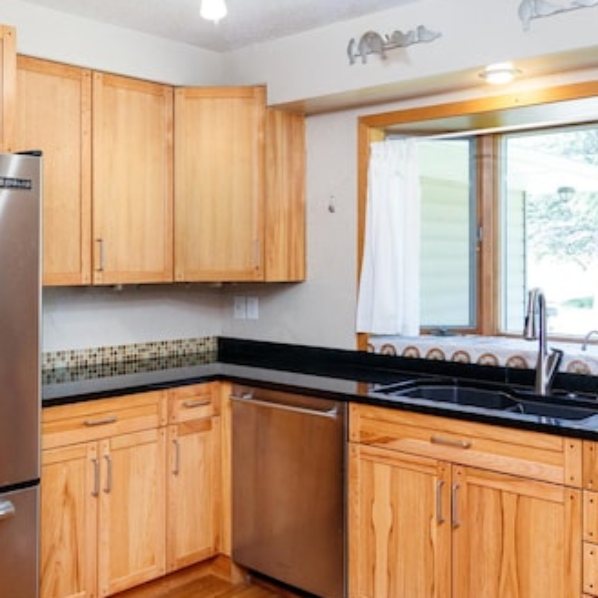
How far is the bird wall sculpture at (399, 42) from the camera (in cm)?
304.0
